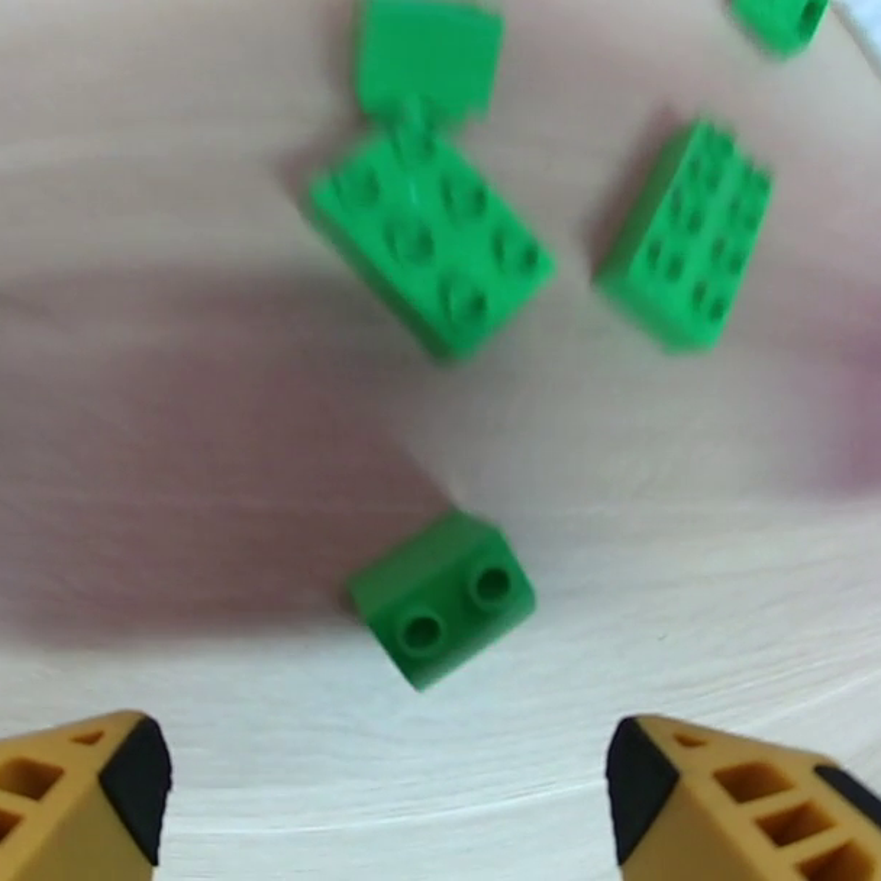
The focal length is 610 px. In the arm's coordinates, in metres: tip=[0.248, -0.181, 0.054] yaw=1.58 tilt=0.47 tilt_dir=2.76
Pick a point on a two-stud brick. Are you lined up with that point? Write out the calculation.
Two-stud brick: at (441, 597)
Going straight down, the gripper lands at: (351, 647)
Offset right in the picture ~ 0.012 m
Offset up in the picture ~ 0.020 m
Picture right, in the arm's axes = (cos(yaw), sin(yaw)) = (cos(1.58), sin(1.58)) = (-0.009, 1.000)
Picture up, in the arm's axes = (-sin(yaw), cos(yaw)) = (-1.000, -0.009)
Move = offset right * picture right + offset up * picture up = 0.012 * (-0.009, 1.000) + 0.020 * (-1.000, -0.009) = (-0.020, 0.012) m
Goal = tip + move = (0.248, -0.181) + (-0.020, 0.012) = (0.228, -0.169) m
Distance to move = sqrt((-0.020)**2 + 0.012**2) = 0.023 m
Lined up (within 0.02 m)? 0.023 >= 0.02, so no
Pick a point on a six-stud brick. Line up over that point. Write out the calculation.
Six-stud brick: at (429, 241)
Going straight down, the gripper lands at: (351, 647)
Offset right in the picture ~ 0.012 m
Offset up in the picture ~ 0.089 m
Picture right, in the arm's axes = (cos(yaw), sin(yaw)) = (cos(1.58), sin(1.58)) = (-0.009, 1.000)
Picture up, in the arm's axes = (-sin(yaw), cos(yaw)) = (-1.000, -0.009)
Move = offset right * picture right + offset up * picture up = 0.012 * (-0.009, 1.000) + 0.089 * (-1.000, -0.009) = (-0.089, 0.011) m
Goal = tip + move = (0.248, -0.181) + (-0.089, 0.011) = (0.159, -0.170) m
Distance to move = sqrt((-0.089)**2 + 0.011**2) = 0.090 m
Lined up before moving (within 0.02 m)? 0.090 >= 0.02, so no
